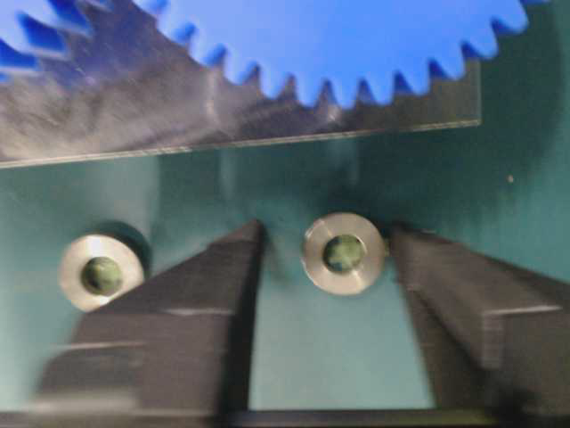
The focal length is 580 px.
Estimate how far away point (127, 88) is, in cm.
13.7
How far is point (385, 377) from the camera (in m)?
0.180
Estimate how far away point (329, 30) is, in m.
0.096
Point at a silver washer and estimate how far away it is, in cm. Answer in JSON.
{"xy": [345, 254], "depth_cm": 16.9}
